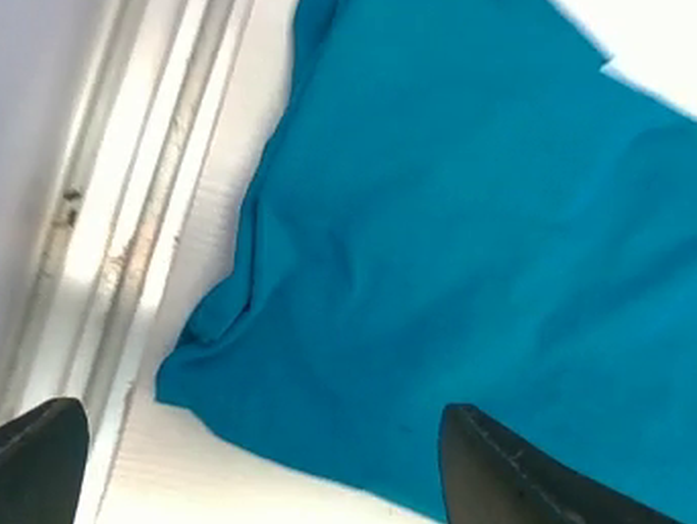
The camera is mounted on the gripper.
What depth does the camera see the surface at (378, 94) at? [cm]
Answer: About 33 centimeters
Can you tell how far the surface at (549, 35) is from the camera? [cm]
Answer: About 35 centimeters
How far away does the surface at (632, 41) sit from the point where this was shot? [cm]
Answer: About 36 centimeters
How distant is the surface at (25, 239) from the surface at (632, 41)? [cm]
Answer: About 27 centimeters
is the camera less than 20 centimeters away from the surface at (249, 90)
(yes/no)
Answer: No
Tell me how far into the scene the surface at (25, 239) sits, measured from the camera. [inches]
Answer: About 12 inches
